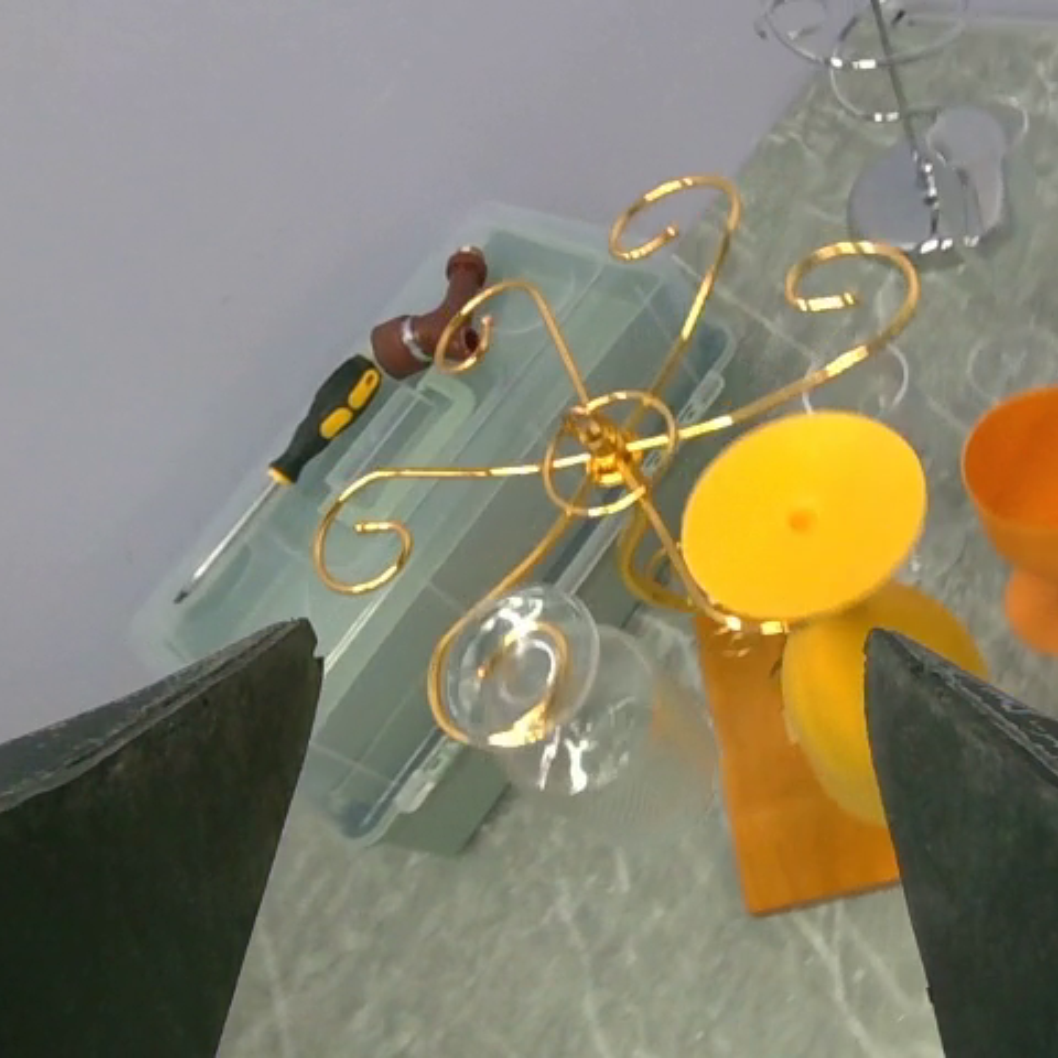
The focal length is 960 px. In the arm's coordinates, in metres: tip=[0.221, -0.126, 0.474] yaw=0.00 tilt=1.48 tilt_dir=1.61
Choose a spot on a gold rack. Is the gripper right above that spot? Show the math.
Gold rack: at (596, 441)
Going straight down, the gripper lands at: (969, 1012)
Offset right in the image ≈ -0.067 m
Offset up in the image ≈ 0.164 m
Image right, in the arm's axes = (cos(yaw), sin(yaw)) = (cos(0.00), sin(0.00)) = (1.000, 0.000)
Image up, in the arm's axes = (-sin(yaw), cos(yaw)) = (0.000, 1.000)
Move = offset right × image right + offset up × image up = -0.067 × (1.000, 0.000) + 0.164 × (0.000, 1.000) = (-0.067, 0.164) m
New position = tip + move = (0.221, -0.126) + (-0.067, 0.164) = (0.154, 0.038) m
Distance to move = √((-0.067)² + 0.164²) = 0.177 m
Lined up (within 0.02 m)? 0.177 ≥ 0.02, so no
